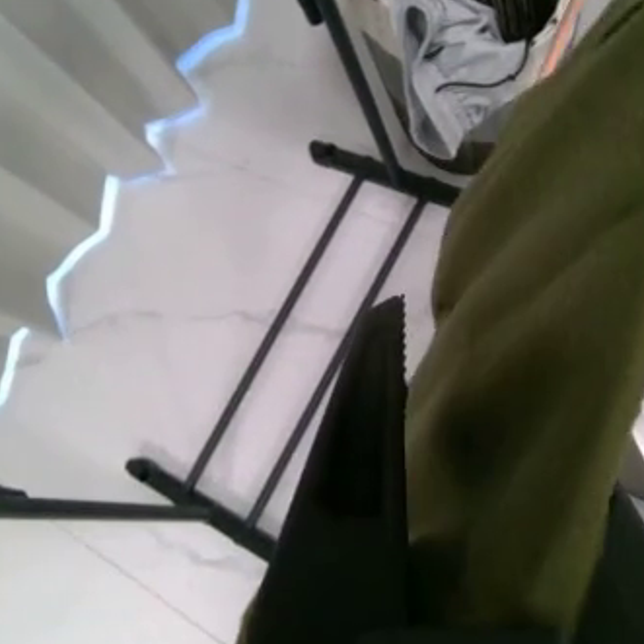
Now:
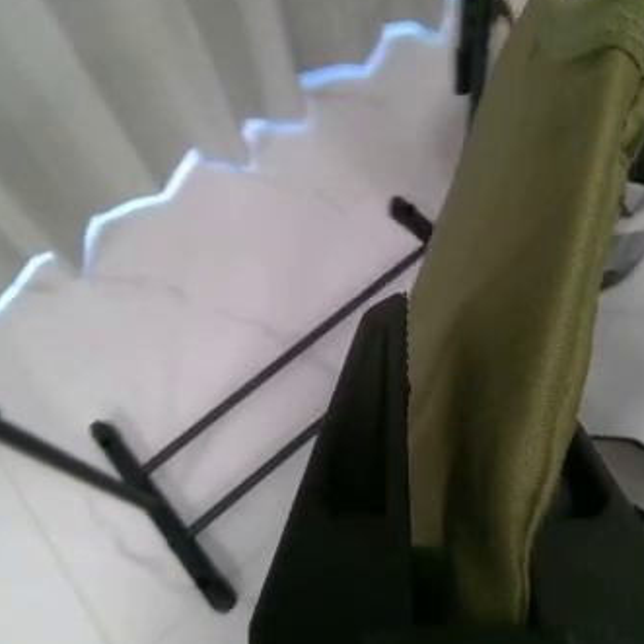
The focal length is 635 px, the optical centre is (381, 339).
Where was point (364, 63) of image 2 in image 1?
[233, 21]
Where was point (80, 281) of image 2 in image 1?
[63, 341]
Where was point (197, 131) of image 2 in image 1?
[104, 158]
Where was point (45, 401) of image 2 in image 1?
[79, 461]
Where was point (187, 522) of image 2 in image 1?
[244, 515]
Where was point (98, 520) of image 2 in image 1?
[168, 544]
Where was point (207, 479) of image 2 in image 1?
[247, 469]
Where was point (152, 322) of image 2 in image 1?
[141, 351]
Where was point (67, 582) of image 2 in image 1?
[164, 606]
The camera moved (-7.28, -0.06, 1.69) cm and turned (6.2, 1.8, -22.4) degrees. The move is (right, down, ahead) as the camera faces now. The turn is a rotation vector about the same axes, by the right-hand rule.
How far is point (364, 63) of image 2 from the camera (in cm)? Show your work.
In image 1: (233, 21)
Lens distortion: small
Corrected for the turn = (233, 21) rotated by (-6.2, -1.8, 22.4) degrees = (334, 66)
Parallax in x = 334 − 364 = -30 px
Pixels from centre = 334 − 381 = -47 px
Depth = (focal length × move right − pixels from centre × move ahead) ÷ parallax = (635 × (-7.28) − (-47) × 1.69) ÷ (-30) = (-4622.8 − (-79.43)) ÷ (-30) = -4543.37 ÷ (-30) = 151.4 cm
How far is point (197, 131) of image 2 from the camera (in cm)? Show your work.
In image 1: (104, 158)
Lens distortion: small
Corrected for the turn = (104, 158) rotated by (-6.2, -1.8, 22.4) degrees = (165, 134)
Parallax in x = 165 − 197 = -32 px
Pixels from centre = 165 − 381 = -216 px
Depth = (focal length × move right − pixels from centre × move ahead) ÷ parallax = (635 × (-7.28) − (-216) × 1.69) ÷ (-32) = (-4622.8 − (-365.04)) ÷ (-32) = -4257.76 ÷ (-32) = 133.1 cm
